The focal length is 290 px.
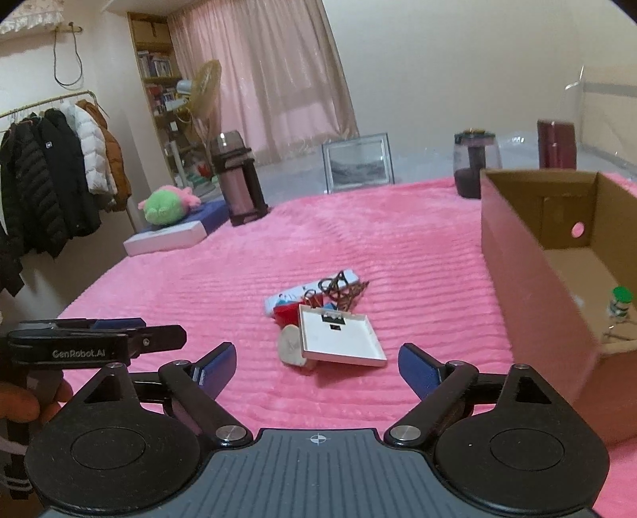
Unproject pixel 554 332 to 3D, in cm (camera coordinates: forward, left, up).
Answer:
(14.5, -15.2, -3.7)

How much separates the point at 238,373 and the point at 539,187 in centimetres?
47.1

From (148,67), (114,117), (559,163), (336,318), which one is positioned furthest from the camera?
(148,67)

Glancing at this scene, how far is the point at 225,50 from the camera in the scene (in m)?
1.805

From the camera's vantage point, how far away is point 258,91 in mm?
1950

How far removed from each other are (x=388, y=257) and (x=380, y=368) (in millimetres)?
226

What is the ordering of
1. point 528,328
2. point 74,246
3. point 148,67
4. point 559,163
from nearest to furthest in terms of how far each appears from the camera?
point 528,328 → point 559,163 → point 74,246 → point 148,67

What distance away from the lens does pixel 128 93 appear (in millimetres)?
1469

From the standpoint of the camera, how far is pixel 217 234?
832 mm

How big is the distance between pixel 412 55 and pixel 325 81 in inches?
36.99

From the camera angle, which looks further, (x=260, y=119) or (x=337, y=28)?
(x=260, y=119)

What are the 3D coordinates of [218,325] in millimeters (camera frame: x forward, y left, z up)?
(433, 152, -76)

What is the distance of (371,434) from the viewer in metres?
0.056

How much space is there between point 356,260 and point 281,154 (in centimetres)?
197.5

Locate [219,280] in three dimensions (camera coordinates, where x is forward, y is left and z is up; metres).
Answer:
(0.571, 0.196, -0.009)

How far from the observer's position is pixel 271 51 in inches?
69.40

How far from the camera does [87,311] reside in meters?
0.609

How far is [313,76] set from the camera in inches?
71.92

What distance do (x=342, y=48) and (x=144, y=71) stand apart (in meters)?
1.650

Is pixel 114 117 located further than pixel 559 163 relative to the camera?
Yes

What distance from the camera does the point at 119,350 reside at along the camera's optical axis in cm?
14.4

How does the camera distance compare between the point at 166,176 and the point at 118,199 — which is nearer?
the point at 118,199

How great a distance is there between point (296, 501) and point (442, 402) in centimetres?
4.6
